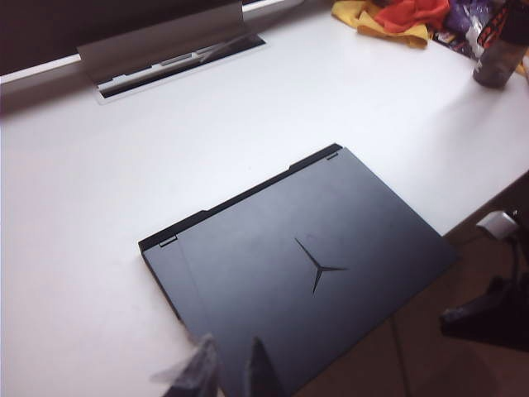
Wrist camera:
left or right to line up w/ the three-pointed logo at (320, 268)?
To reach the three-pointed logo at (320, 268), the hand has to go right.
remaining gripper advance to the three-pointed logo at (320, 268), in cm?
The approach depth from the fingertips to the three-pointed logo at (320, 268) is about 32.9 centimetres.
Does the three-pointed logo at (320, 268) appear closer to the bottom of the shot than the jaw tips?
No.
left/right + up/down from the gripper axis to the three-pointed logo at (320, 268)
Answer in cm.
To line the gripper up with the three-pointed logo at (320, 268) in its own frame, it should move 7.1 centimetres right and 24.3 centimetres down.
